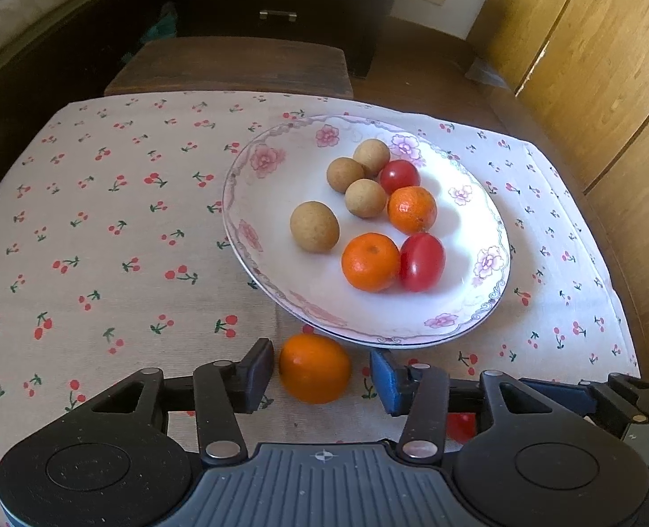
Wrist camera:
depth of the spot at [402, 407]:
9.7 cm
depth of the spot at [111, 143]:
22.9 cm
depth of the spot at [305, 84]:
32.0 cm
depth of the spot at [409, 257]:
18.4 cm
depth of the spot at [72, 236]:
17.4 cm
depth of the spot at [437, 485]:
4.8 cm
